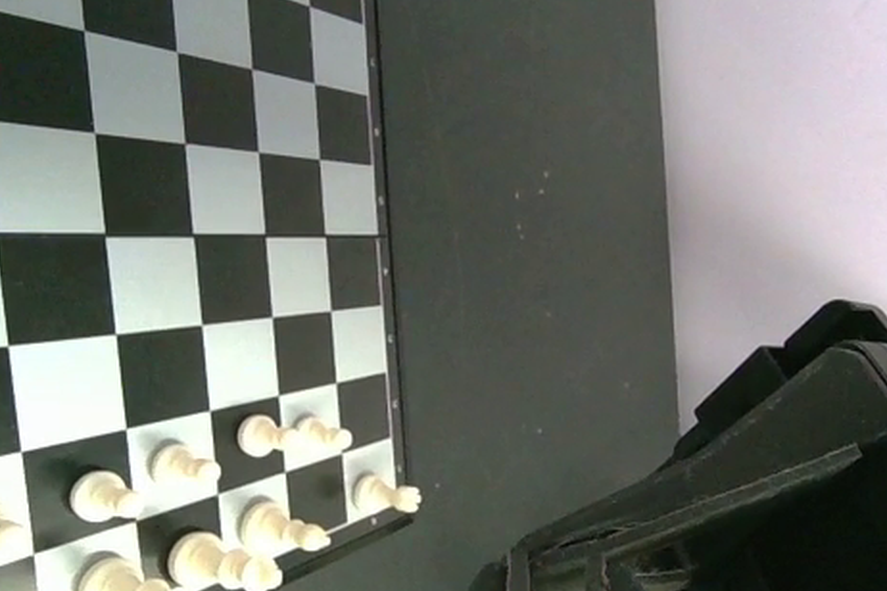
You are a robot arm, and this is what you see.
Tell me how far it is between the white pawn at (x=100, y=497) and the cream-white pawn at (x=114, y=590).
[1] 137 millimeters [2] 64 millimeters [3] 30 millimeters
[3]
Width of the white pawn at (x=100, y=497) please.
15 millimeters.
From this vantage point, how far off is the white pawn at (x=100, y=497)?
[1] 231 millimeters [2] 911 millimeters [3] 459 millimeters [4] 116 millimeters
[1]
